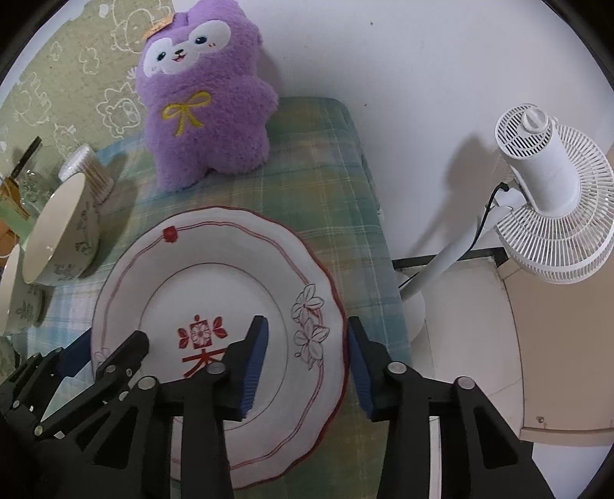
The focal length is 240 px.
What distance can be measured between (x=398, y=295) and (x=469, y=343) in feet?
3.017

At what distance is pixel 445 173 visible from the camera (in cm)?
41.9

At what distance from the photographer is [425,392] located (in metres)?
0.060

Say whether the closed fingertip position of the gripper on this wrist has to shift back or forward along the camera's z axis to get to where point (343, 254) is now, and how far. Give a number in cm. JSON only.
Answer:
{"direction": "forward", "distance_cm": 3.3}

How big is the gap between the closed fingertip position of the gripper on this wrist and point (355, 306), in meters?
0.037

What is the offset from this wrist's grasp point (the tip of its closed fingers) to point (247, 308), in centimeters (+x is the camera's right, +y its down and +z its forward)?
(-3.8, -0.8, 1.4)

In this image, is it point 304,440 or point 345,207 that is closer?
point 304,440

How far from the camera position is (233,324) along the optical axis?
141 millimetres

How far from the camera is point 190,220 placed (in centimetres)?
14.7

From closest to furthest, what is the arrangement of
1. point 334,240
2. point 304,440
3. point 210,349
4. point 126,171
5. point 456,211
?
point 304,440 < point 210,349 < point 334,240 < point 126,171 < point 456,211

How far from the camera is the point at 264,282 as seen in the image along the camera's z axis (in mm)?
143

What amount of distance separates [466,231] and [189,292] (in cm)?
43.3

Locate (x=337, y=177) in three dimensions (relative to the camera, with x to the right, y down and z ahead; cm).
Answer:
(2.7, -7.3, 19.3)

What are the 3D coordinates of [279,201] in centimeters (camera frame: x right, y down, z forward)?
(-2.1, -4.9, 18.6)

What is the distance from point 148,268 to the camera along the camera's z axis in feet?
0.474

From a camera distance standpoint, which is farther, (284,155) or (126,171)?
(126,171)

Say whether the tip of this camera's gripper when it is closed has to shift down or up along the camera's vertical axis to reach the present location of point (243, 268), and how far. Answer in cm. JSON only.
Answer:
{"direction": "up", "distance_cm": 3.3}

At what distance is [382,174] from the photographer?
1.402 feet

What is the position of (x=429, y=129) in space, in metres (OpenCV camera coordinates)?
(0.215, -0.231, 0.320)

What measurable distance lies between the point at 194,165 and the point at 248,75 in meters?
0.096

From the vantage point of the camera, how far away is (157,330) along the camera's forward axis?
0.458ft

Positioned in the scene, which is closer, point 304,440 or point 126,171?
point 304,440

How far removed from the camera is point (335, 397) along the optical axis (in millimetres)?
97

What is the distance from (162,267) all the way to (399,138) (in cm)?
39.5

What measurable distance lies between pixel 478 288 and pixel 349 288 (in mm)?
1026

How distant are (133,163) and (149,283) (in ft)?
0.702

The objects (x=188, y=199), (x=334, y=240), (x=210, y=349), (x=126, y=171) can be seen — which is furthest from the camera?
(x=126, y=171)
